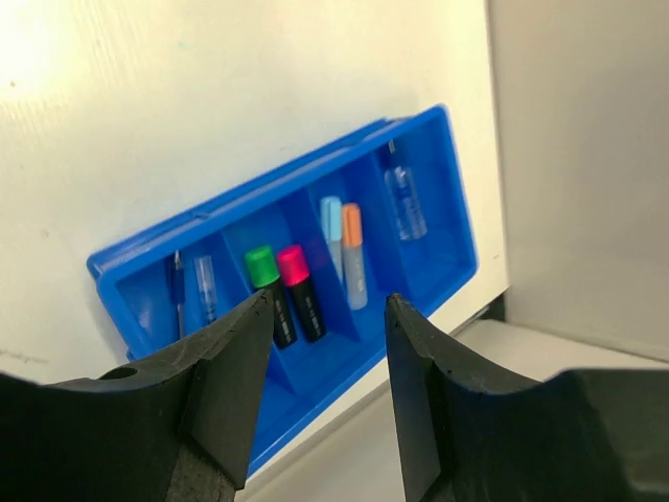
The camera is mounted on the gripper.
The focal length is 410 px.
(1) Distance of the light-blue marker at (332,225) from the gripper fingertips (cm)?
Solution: 27.2 centimetres
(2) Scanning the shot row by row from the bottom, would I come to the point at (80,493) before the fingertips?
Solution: yes
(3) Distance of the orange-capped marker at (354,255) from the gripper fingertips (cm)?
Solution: 29.6 centimetres
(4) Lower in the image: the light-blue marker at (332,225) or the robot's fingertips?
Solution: the robot's fingertips
